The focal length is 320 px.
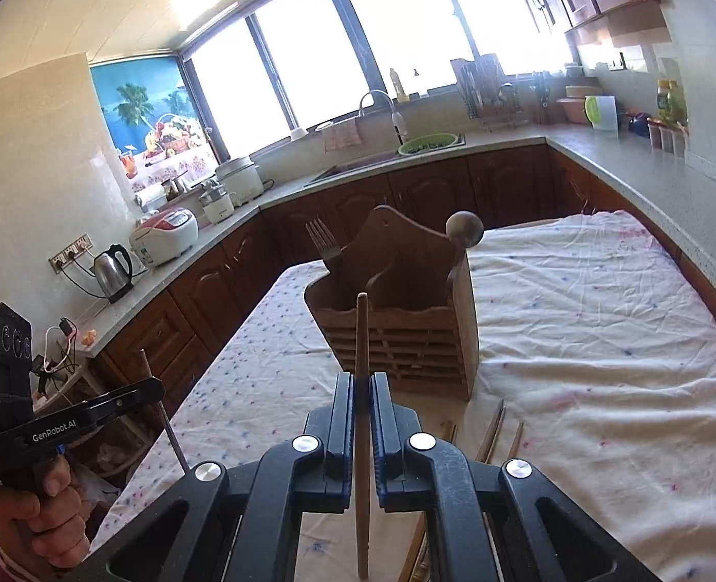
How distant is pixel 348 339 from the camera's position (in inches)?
12.27

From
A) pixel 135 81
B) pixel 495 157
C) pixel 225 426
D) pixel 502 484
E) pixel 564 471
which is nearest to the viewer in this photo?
pixel 502 484

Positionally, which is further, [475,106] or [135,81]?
[135,81]

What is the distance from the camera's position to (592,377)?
0.243 meters

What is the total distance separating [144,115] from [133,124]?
117 mm

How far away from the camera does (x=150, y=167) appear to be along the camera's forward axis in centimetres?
160.1

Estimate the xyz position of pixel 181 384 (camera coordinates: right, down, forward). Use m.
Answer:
(-0.686, 0.358, 1.056)

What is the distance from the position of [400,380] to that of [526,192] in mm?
1177

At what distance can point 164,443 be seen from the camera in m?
0.365

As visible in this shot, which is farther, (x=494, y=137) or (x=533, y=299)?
(x=494, y=137)

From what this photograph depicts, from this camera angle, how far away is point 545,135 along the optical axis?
100.0 cm

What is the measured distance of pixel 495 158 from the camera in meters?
1.118

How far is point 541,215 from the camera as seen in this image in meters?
1.176

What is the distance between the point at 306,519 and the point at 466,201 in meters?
1.293

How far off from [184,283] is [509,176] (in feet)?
4.544

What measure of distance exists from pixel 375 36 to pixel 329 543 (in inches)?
87.37

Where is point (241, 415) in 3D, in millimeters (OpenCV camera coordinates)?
(-155, 163, 376)

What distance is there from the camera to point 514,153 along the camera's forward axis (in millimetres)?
1078

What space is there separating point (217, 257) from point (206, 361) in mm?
458

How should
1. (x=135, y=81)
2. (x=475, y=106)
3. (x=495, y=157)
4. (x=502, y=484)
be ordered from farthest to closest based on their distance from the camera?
(x=135, y=81)
(x=475, y=106)
(x=495, y=157)
(x=502, y=484)

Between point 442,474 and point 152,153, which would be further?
point 152,153

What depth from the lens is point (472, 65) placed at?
1187 millimetres

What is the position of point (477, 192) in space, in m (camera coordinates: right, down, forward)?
(0.504, -0.417, 1.224)
